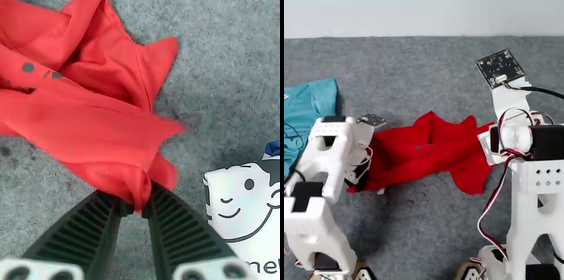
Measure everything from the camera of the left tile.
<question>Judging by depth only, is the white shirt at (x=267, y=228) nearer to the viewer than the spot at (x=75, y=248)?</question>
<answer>No</answer>
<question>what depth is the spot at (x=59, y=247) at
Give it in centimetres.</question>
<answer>8.6 cm</answer>
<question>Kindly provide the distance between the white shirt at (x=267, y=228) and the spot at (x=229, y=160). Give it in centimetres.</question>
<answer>8.6 cm</answer>
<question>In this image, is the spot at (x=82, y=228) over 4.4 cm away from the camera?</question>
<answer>Yes</answer>
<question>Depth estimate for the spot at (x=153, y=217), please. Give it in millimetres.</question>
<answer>108 mm</answer>
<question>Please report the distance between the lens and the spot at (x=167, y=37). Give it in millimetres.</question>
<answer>288 mm</answer>
